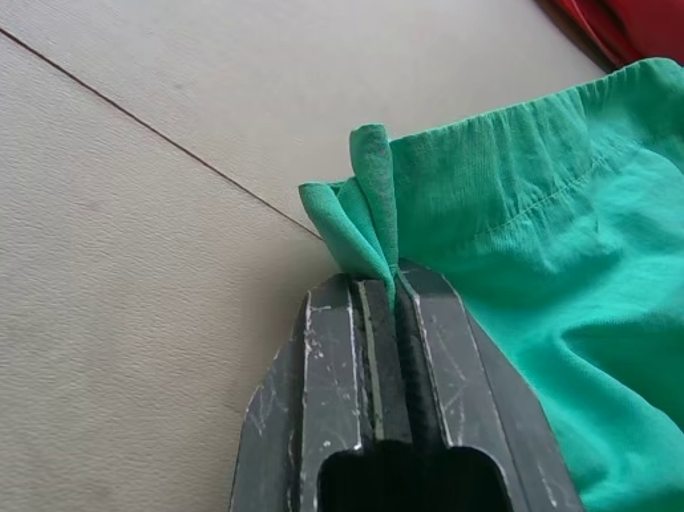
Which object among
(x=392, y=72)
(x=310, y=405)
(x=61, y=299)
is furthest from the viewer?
(x=392, y=72)

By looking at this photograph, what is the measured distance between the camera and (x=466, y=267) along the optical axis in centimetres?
10.7

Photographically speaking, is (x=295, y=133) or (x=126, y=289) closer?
(x=126, y=289)

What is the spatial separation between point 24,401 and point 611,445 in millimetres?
97

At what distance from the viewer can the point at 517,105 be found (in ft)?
0.434

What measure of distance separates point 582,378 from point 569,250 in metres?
0.033

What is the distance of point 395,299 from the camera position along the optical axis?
0.250ft

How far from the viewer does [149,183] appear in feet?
0.329

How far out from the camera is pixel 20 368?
2.92 inches

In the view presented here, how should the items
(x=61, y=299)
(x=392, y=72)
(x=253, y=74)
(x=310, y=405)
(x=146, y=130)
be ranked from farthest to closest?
(x=392, y=72), (x=253, y=74), (x=146, y=130), (x=61, y=299), (x=310, y=405)

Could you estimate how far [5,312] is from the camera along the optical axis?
0.077 metres

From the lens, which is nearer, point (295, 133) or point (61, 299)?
point (61, 299)

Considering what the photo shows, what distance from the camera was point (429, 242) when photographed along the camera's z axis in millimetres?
105

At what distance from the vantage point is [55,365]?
3.03 inches

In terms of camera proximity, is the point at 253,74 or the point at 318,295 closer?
the point at 318,295

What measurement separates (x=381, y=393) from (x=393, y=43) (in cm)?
14.9

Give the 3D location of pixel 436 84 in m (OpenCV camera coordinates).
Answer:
(0.032, -0.059, 0.179)

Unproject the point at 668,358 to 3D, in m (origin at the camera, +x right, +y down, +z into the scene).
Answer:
(0.075, 0.024, 0.121)

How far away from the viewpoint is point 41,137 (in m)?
0.094

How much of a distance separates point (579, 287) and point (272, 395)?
85mm

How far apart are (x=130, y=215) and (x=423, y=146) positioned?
59 mm

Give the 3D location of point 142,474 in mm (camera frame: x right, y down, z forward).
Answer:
(-29, 32, 75)

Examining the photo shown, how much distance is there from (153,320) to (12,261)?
24 millimetres
